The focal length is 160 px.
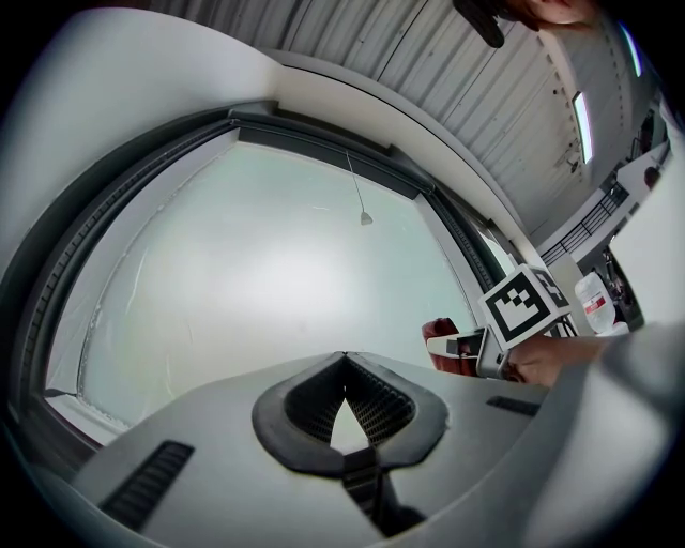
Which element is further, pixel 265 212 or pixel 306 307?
pixel 265 212

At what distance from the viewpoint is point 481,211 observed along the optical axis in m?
1.59

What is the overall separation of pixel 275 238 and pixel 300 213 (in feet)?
0.31

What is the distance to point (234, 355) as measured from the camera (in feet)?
0.50

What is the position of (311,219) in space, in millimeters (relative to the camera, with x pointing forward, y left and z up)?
(331, 66, 111)

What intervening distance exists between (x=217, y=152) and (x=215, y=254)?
1.248ft

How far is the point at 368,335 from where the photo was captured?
9.28 inches

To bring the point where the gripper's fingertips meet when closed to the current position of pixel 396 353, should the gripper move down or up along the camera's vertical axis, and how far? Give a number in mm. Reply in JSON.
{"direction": "down", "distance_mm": 78}

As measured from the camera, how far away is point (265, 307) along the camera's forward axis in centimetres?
19.8

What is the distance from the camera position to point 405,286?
0.33 meters

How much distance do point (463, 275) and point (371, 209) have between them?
353 millimetres

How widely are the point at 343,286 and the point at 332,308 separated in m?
0.05

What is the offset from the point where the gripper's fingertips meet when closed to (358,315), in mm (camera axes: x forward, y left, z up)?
(139, -16, -15)

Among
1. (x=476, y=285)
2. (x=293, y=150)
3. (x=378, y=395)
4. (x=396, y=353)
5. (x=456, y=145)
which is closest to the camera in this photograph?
(x=378, y=395)

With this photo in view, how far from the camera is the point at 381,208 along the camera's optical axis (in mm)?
500

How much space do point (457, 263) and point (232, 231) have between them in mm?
602

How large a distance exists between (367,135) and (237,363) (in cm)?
144.4

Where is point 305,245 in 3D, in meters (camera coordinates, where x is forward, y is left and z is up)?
(0.285, 0.068, 0.048)

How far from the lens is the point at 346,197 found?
1.458ft

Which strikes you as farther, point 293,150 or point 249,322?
point 293,150

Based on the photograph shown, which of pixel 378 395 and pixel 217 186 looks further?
pixel 217 186

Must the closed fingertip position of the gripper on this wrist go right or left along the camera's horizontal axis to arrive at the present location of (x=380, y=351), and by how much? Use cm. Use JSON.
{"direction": "right", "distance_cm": 4.9}

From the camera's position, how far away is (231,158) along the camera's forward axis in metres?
0.35

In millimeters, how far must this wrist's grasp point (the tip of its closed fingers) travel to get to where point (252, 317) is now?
144

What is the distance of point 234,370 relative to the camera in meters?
0.14

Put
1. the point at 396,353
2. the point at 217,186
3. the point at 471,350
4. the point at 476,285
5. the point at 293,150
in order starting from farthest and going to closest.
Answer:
the point at 293,150 > the point at 476,285 > the point at 217,186 > the point at 396,353 > the point at 471,350

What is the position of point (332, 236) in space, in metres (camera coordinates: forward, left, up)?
(0.328, 0.022, 0.074)
